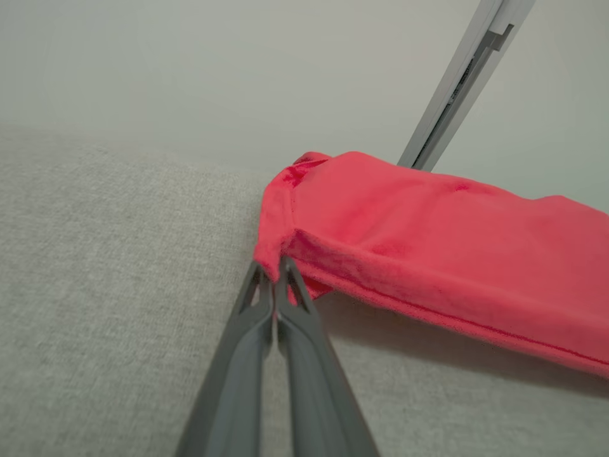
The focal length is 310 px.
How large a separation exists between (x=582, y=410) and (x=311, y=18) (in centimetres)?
50.3

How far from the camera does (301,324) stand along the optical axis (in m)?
0.07

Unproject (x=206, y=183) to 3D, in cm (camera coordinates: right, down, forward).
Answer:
(-6.9, -3.2, 21.4)

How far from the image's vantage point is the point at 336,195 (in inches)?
7.06

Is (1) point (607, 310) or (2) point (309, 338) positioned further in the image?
(1) point (607, 310)

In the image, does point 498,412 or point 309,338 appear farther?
point 498,412

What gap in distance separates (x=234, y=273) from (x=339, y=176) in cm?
9.1

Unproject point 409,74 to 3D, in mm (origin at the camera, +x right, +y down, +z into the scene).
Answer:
(162, -238, 496)

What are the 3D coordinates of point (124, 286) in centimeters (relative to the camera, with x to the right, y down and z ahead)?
(-7.8, 2.5, 12.7)

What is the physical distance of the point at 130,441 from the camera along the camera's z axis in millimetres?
86

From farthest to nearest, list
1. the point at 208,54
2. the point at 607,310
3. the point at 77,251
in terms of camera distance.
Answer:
the point at 208,54
the point at 607,310
the point at 77,251

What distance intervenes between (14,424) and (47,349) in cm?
2.5

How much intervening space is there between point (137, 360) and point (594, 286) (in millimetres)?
231

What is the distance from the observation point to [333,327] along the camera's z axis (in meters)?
0.14

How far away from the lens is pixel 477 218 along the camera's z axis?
0.627 ft

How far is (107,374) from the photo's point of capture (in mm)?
98

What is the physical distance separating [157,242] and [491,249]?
181 millimetres

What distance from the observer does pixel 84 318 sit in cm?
11.1

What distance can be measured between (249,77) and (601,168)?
2.150 feet

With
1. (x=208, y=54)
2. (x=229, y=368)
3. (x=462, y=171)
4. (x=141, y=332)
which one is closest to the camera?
(x=229, y=368)

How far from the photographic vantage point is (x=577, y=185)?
24.11 inches

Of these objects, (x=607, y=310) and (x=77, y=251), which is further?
(x=607, y=310)

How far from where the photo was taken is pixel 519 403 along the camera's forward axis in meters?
0.14
